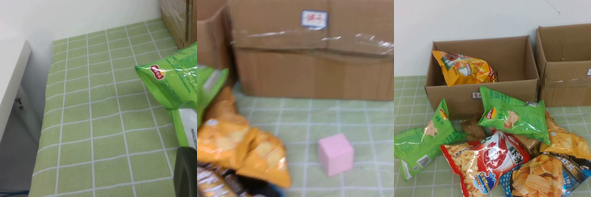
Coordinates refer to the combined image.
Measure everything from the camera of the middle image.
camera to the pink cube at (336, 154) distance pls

Roughly 14.5 in.

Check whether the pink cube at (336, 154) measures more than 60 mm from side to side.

No.

